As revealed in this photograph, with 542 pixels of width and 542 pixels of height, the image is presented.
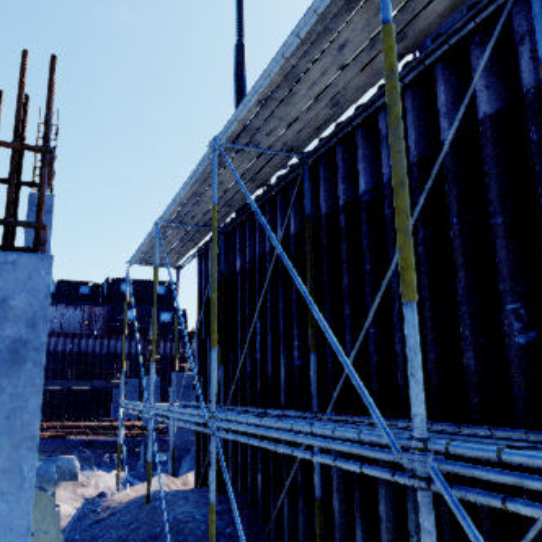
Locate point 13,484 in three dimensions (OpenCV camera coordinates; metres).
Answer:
(-1.10, 0.91, 2.09)

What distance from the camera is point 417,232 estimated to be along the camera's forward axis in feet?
19.8

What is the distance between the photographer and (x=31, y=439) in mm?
2155

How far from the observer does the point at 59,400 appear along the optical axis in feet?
109

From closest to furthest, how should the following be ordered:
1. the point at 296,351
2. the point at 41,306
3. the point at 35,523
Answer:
the point at 41,306 < the point at 296,351 < the point at 35,523

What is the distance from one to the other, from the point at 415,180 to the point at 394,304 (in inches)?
55.9

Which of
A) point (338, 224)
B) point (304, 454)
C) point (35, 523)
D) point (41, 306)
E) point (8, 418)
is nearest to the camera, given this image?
point (8, 418)

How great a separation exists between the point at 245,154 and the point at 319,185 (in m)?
1.25

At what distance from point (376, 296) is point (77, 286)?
131 ft

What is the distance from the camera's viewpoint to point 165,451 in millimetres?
29838

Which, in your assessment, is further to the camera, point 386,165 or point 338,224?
point 338,224

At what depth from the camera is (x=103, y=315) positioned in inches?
1497

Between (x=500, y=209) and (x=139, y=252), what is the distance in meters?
9.71

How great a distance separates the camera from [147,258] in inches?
568

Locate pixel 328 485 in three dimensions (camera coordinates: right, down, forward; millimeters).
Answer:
(744, 2957, 7434)

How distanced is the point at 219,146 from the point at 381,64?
7.75 ft

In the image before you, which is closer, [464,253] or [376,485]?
[464,253]

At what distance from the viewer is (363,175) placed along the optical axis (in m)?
7.06

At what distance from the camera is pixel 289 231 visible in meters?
9.20

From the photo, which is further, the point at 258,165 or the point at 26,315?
the point at 258,165

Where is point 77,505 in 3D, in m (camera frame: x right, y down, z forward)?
(-5.76, 6.92, 14.83)

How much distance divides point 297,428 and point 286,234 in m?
4.95

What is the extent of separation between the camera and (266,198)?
9.65 m
